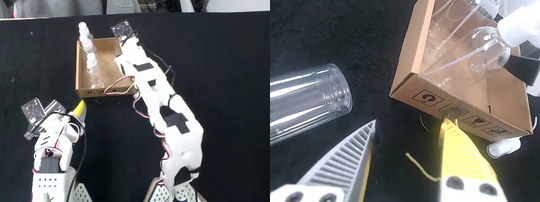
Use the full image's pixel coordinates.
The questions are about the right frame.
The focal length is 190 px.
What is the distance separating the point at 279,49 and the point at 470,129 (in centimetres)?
21.4

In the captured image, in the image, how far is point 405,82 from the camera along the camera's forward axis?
6.80 inches

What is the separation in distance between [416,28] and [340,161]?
0.543 feet

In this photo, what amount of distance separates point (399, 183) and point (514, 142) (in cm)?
15.7

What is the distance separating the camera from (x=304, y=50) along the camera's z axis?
0.185m

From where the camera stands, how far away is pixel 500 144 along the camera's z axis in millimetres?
232

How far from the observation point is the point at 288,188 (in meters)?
0.070

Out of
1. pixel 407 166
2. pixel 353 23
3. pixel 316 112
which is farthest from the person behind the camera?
pixel 353 23

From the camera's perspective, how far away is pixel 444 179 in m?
0.079

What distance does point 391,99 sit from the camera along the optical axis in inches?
8.09

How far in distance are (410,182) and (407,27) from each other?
194mm

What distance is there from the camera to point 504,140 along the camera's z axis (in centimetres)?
23.5

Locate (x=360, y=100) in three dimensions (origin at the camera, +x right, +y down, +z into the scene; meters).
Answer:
(-0.039, 0.002, 0.189)

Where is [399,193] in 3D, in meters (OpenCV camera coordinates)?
(-0.001, 0.085, 0.170)

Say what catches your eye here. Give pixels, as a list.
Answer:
- bare bottle (304,101)

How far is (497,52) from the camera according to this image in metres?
0.149

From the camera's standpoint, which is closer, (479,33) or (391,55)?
(479,33)

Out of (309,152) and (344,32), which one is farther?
(344,32)
